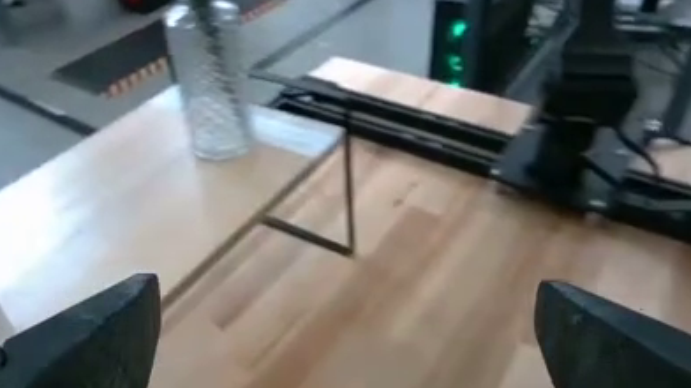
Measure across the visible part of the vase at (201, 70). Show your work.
True span ~ 5.1 cm
Edge pixels: (174, 73), (238, 66)
Span in pixels = sqrt((238 - 174)**2 + (73 - 66)**2) = 64 px
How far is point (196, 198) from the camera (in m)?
0.428
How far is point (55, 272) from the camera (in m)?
0.375
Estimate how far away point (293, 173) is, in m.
0.445
